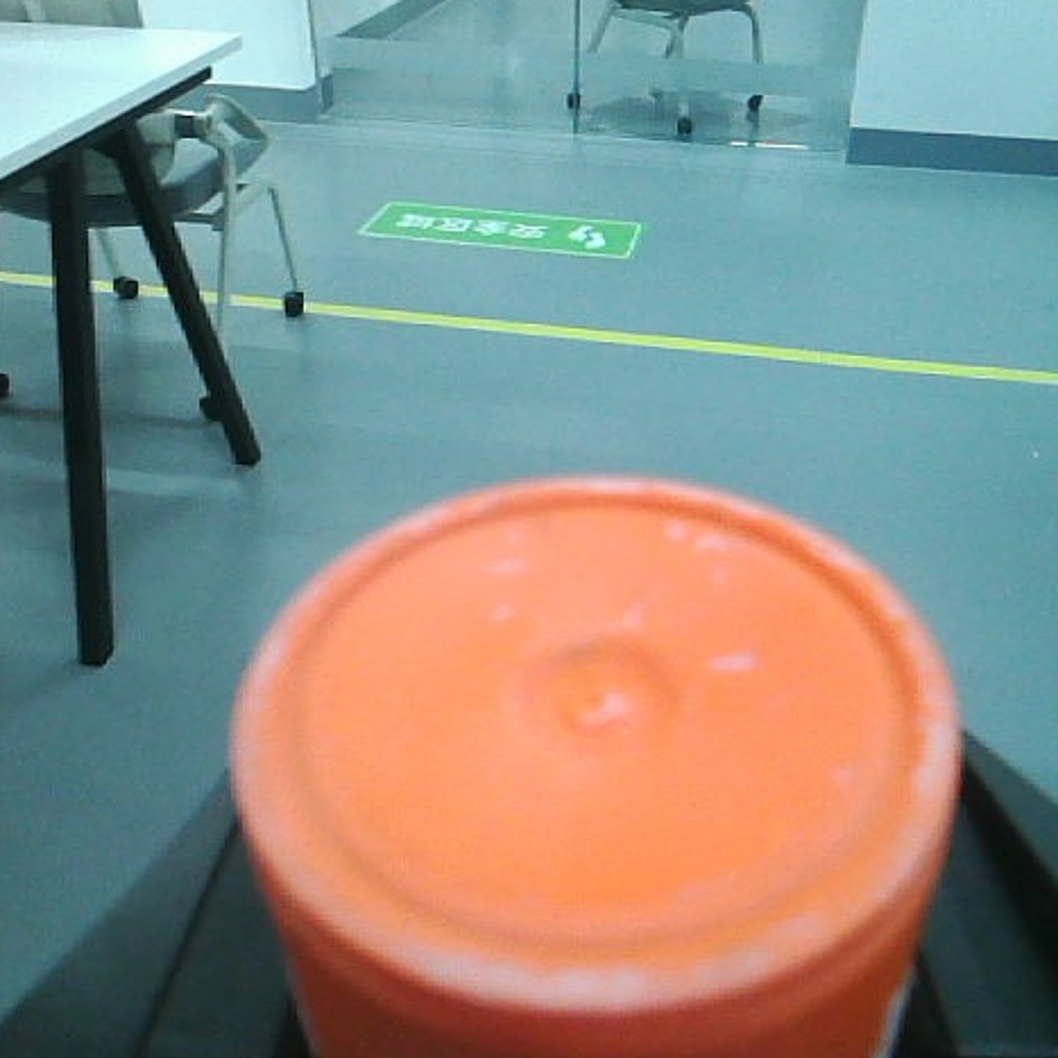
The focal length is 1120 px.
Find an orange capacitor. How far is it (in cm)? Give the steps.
Pixel: (592, 712)
Edge pixels: (234, 775), (959, 775)
Apparent size = 959 - 234 = 725 px
Real size: about 5.0 cm
Distance from the camera = focal length * real size / apparent size = 1120 * 5.0 / 725 = 7.7 cm
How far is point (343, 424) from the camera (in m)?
2.18
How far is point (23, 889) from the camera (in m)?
1.27
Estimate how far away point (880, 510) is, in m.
1.95
